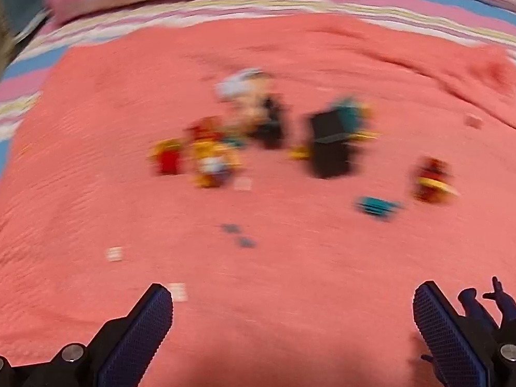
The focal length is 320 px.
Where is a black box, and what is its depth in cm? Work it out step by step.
Location: (331, 147)
Opposite edges: (306, 120), (357, 150)
Size in pixels = sqrt((357 - 306)**2 + (150 - 120)**2) = 59 px
True size ~ 5.5 cm
Distance = focal length * true size / size in pixels = 320 * 5.5 / 59 = 29.8 cm
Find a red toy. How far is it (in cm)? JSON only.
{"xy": [433, 181], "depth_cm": 28.0}
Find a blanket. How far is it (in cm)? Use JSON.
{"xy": [303, 282], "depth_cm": 25.8}
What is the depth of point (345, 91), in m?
0.378
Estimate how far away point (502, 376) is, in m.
0.061
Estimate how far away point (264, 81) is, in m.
0.341
